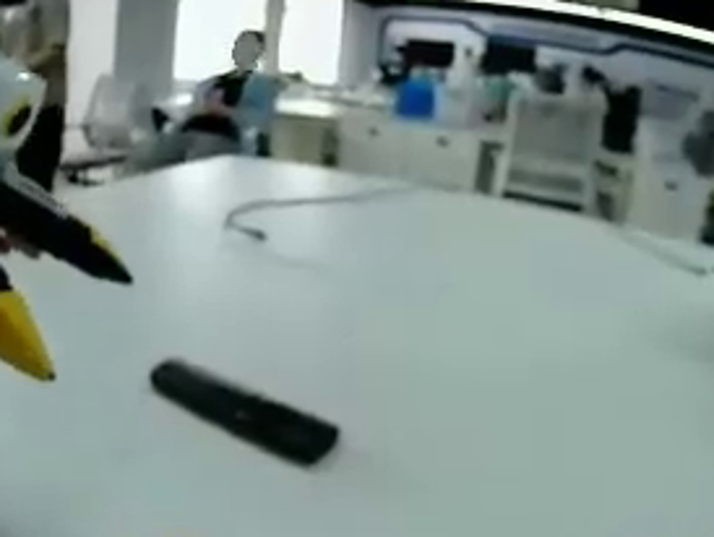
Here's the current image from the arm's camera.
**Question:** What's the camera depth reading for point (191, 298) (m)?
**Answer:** It's roughly 0.5 metres from the lens.

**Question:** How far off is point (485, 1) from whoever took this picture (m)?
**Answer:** 5.1 metres.

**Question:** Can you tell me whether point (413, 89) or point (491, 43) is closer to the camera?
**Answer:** The nearer one is point (413, 89).

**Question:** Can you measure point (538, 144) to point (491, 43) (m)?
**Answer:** About 3.2 metres apart.

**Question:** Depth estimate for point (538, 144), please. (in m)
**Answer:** 2.5 metres or so.

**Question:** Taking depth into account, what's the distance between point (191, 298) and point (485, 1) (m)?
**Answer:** I'd say 5.5 metres.

